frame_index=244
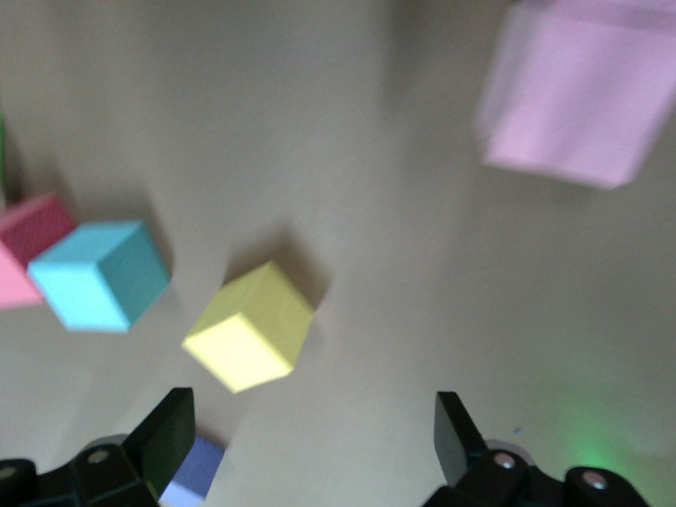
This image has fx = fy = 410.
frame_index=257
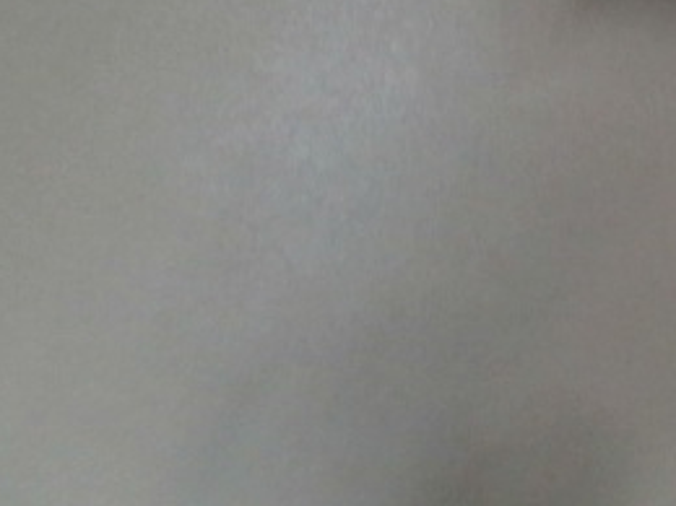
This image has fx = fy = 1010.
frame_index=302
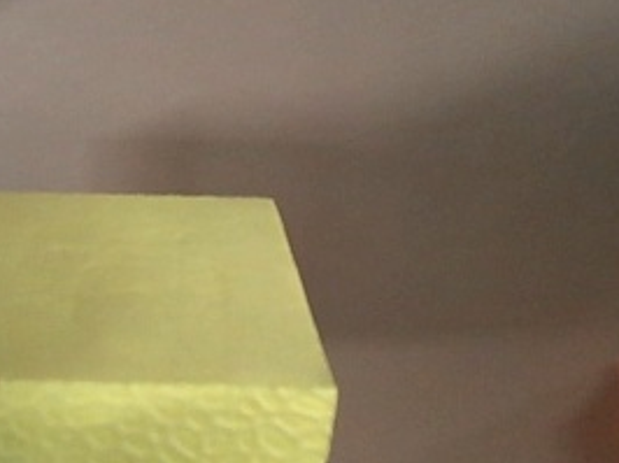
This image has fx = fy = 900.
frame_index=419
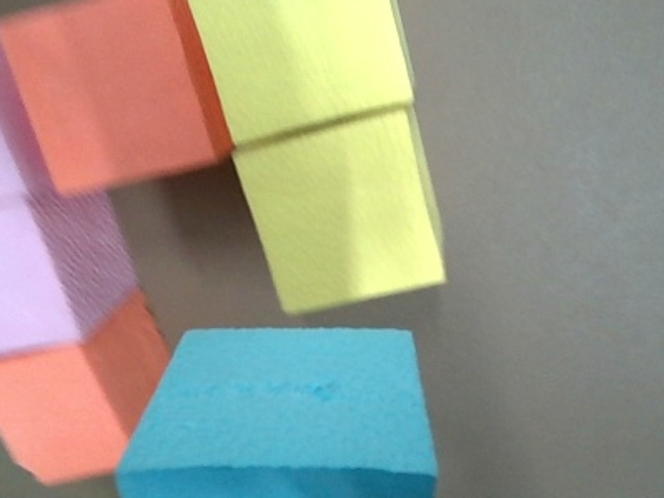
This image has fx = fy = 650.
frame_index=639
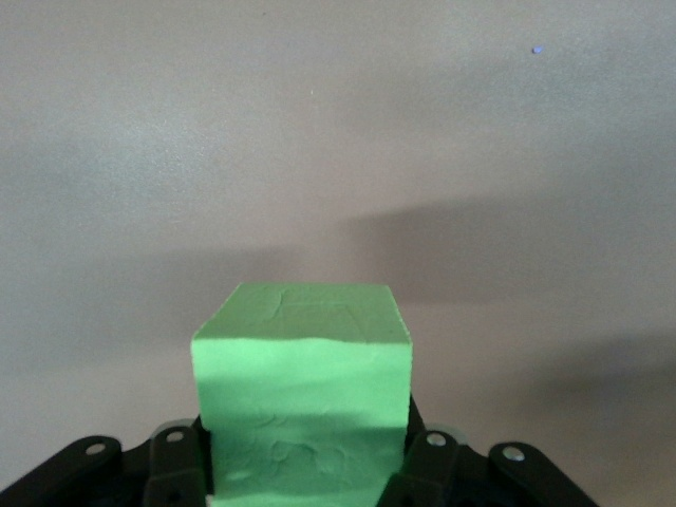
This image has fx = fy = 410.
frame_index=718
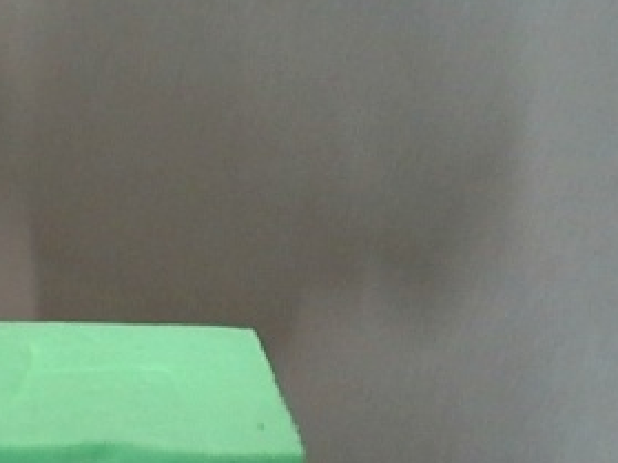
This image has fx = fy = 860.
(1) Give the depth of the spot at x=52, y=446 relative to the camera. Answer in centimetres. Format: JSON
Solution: {"estimate_cm": 10.0}
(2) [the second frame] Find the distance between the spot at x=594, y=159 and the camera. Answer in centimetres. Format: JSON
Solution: {"estimate_cm": 29.9}
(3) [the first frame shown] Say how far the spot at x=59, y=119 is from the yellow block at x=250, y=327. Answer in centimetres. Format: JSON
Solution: {"estimate_cm": 19.7}
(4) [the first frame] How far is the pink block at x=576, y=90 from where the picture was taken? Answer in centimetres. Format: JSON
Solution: {"estimate_cm": 15.8}
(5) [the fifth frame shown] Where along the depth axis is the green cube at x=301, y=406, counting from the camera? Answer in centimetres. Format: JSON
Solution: {"estimate_cm": 11.2}
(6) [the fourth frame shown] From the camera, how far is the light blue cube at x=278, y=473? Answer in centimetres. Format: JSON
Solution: {"estimate_cm": 11.6}
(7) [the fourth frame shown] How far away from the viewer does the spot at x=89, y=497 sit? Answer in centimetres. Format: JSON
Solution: {"estimate_cm": 35.5}
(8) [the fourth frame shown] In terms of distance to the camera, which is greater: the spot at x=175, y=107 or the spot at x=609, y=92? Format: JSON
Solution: {"estimate": "spot at x=609, y=92"}
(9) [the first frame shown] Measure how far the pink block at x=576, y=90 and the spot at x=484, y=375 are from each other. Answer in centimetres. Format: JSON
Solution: {"estimate_cm": 25.1}
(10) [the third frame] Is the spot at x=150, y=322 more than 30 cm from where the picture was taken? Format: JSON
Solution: {"estimate": false}
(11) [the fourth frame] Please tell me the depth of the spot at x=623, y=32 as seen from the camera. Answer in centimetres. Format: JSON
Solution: {"estimate_cm": 24.1}
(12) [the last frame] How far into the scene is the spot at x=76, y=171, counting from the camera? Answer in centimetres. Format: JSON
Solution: {"estimate_cm": 22.2}
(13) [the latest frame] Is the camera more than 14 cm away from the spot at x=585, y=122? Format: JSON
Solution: {"estimate": true}
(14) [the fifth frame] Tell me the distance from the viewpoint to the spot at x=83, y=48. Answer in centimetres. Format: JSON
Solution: {"estimate_cm": 23.4}
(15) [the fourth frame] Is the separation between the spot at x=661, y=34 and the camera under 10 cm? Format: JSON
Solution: {"estimate": false}
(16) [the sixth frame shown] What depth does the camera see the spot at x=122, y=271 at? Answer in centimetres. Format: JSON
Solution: {"estimate_cm": 22.5}
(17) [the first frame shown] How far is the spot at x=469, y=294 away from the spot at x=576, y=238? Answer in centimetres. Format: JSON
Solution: {"estimate_cm": 7.9}
